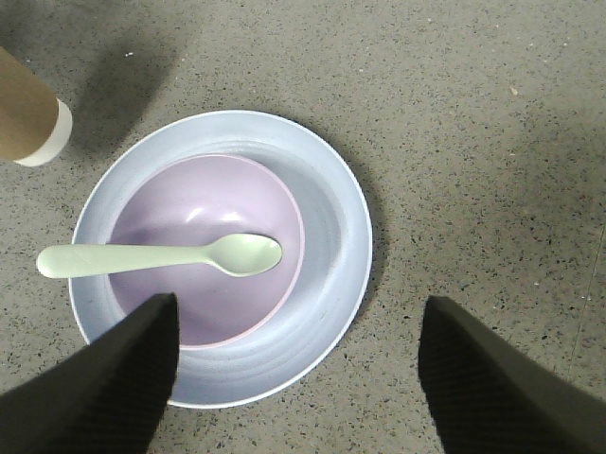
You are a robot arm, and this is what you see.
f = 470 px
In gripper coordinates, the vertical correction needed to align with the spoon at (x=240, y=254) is 8.1 centimeters down.
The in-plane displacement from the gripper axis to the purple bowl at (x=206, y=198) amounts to 7.1 centimeters to the left and 4.8 centimeters down.
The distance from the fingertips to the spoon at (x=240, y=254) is 22.4 centimeters.
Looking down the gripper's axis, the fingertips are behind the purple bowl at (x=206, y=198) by 23.5 centimeters.
